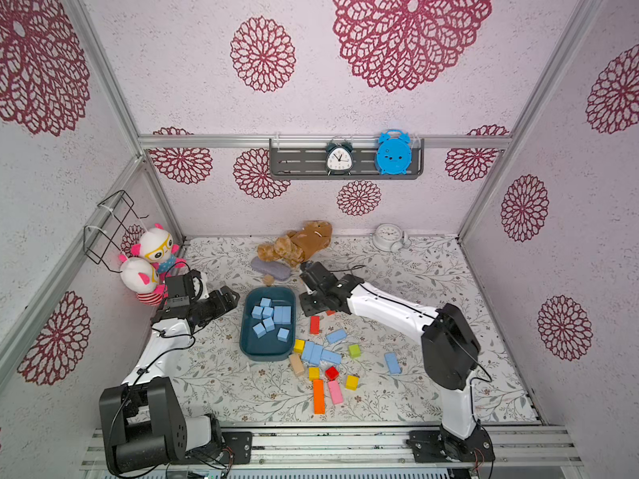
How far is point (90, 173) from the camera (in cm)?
76.8
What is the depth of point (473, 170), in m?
1.05
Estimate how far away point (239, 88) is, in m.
0.84
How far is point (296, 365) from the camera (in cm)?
88.1
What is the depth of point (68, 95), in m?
0.69
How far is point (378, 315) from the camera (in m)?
0.60
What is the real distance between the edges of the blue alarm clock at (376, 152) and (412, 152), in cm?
10.9
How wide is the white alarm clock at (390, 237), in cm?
14.3
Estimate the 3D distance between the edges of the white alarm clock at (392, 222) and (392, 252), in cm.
13.6
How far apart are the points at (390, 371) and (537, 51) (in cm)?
95.1
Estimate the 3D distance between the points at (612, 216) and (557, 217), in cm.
14.9
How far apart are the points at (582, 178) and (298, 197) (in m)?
0.82
